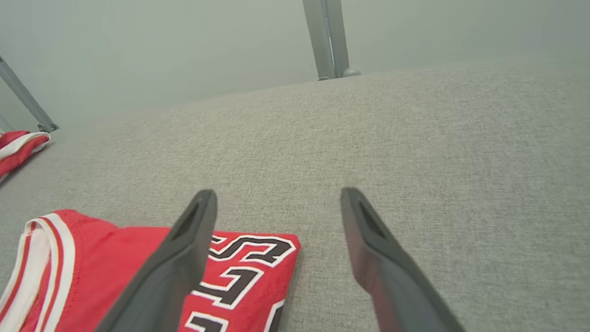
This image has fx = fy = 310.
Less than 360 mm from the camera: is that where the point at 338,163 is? Yep
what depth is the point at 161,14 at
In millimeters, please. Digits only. 641
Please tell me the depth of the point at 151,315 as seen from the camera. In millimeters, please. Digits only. 63
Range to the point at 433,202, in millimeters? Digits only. 211
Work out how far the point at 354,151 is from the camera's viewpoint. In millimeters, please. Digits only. 267
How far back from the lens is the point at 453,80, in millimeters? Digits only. 320
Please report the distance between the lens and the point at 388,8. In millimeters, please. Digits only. 569
